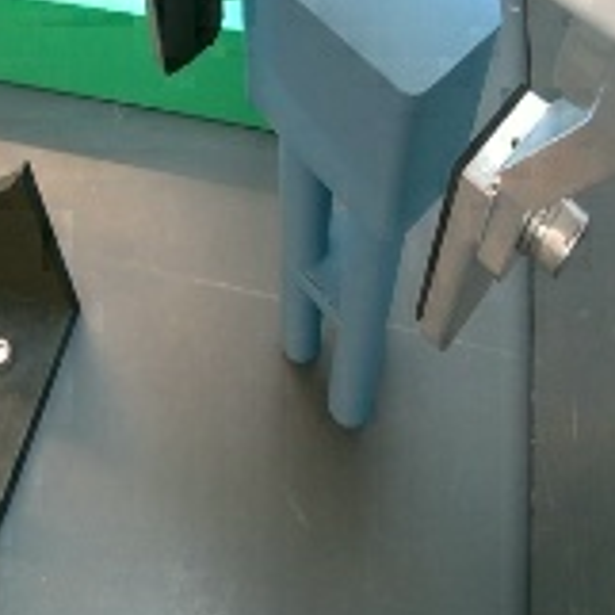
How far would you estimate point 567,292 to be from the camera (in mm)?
268

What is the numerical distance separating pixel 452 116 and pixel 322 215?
2.88 inches

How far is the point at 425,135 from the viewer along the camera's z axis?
141 mm

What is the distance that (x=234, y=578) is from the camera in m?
0.23

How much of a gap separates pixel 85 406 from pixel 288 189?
0.12m

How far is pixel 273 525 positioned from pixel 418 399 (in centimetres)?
7.6

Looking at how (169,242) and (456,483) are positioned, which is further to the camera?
(169,242)

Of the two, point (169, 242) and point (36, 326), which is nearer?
point (36, 326)

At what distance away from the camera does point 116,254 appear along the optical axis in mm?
294

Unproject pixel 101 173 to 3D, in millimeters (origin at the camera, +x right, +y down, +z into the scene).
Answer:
(-112, -54, 315)

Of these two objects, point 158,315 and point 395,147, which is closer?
point 395,147

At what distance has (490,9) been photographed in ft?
0.47

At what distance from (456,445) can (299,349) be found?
7.3cm

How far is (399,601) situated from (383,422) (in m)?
0.06

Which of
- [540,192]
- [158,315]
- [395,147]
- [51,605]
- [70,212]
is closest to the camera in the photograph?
[540,192]

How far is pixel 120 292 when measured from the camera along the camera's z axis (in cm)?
28.4

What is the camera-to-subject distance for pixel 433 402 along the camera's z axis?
0.27 m

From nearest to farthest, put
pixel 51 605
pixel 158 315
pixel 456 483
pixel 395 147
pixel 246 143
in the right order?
1. pixel 395 147
2. pixel 51 605
3. pixel 456 483
4. pixel 158 315
5. pixel 246 143

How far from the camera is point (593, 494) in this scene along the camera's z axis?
224mm

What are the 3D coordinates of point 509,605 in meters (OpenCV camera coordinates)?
(0.076, 0.084, 0.232)

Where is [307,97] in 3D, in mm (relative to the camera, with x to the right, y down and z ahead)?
(0, -42, 159)

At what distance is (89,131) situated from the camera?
1.078 feet

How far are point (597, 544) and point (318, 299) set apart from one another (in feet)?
0.38
